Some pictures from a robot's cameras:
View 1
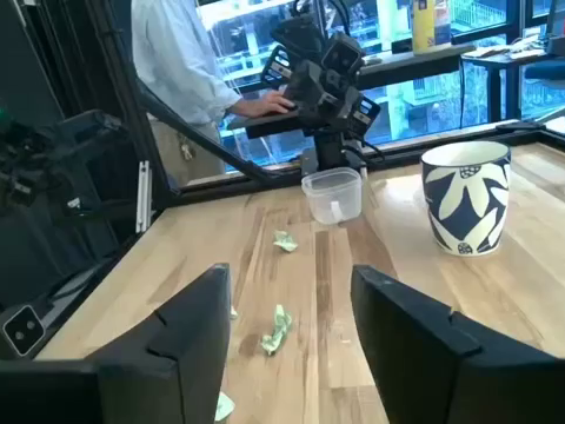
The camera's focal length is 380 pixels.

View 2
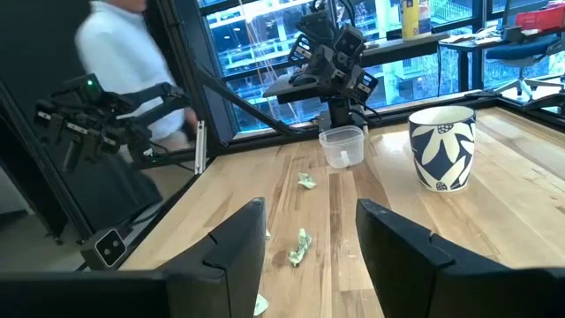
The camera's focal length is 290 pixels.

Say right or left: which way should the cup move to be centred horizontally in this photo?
Left.

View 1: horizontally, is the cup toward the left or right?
Right.

